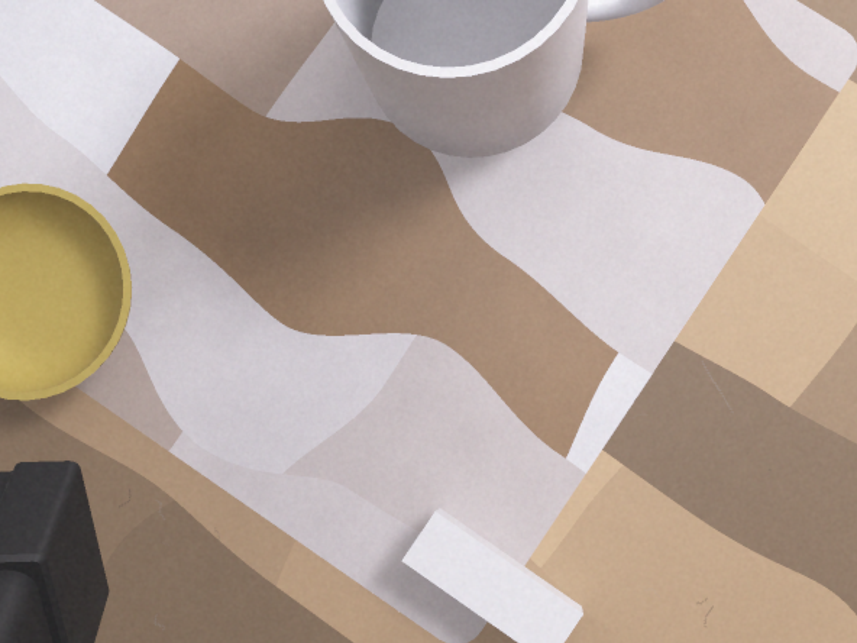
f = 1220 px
side offset from the jaws to the bowl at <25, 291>:
left by 16.5 cm
fingertip-to-surface at <558, 146> distance:
34.2 cm
fingertip distance (the mug):
35.6 cm
end effector lateral offset to the surface at <763, 603>:
right by 11.2 cm
the block camera distance:
43.4 cm
